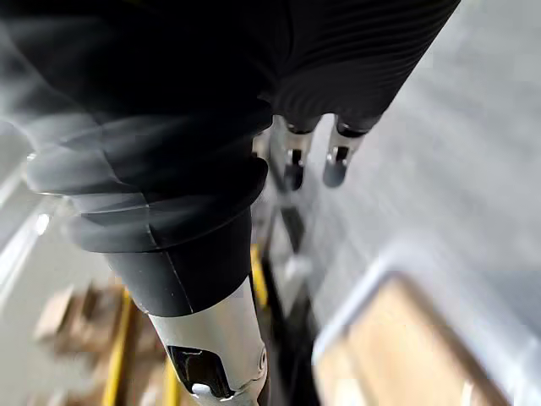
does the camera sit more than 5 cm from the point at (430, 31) Yep.
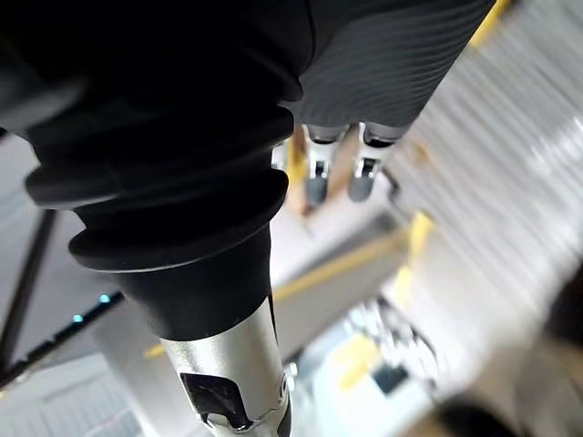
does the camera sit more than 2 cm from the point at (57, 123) Yep.
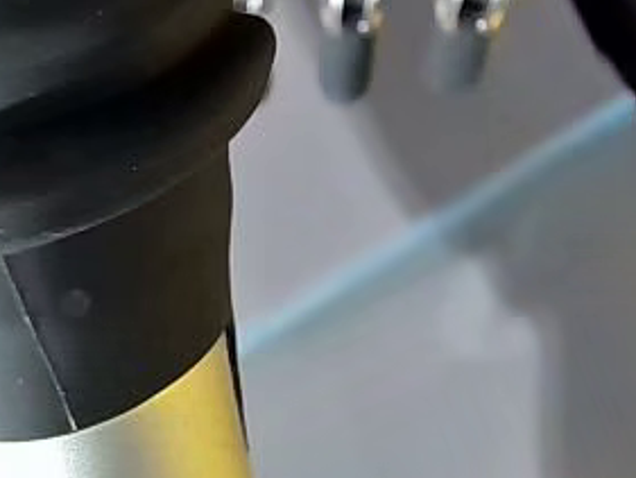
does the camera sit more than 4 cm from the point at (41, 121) Yep.
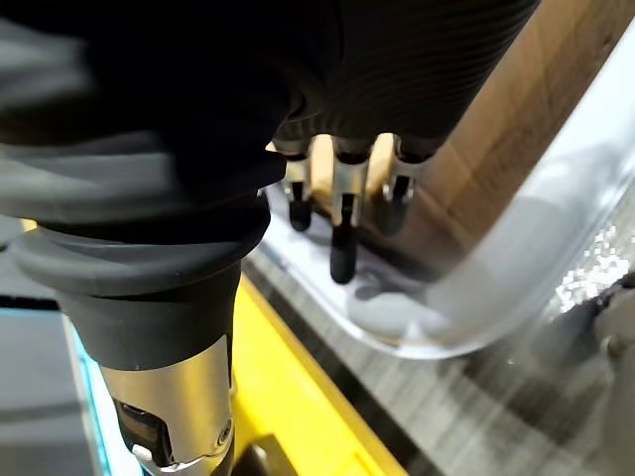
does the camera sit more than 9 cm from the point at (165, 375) Nope.
